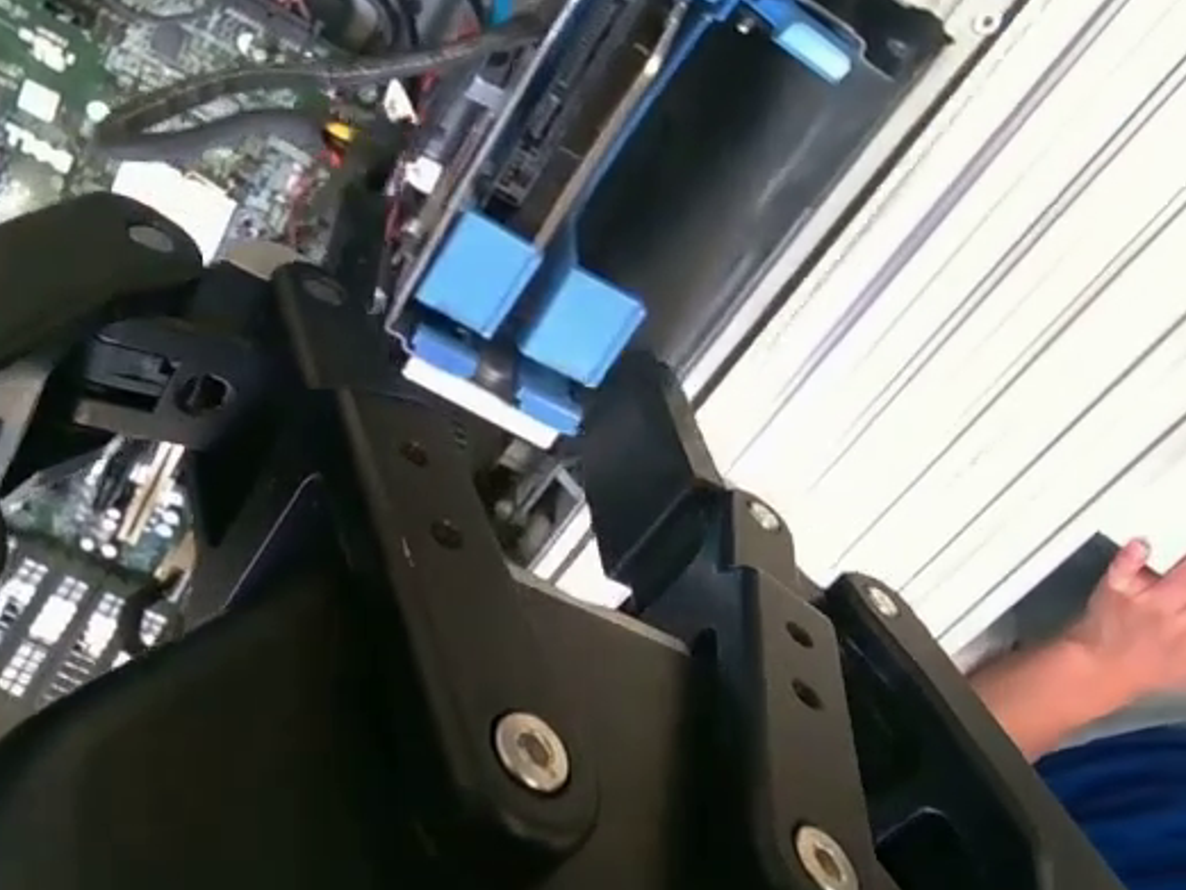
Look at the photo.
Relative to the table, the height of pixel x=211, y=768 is 32.0 centimeters.
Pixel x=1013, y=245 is 0.0 centimeters above the table.
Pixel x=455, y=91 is 9.8 centimeters above the table.
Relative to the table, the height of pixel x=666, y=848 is 31.2 centimeters.
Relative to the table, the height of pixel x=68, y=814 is 32.6 centimeters.
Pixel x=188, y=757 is 31.9 centimeters above the table.
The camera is 36.0 centimeters above the table.
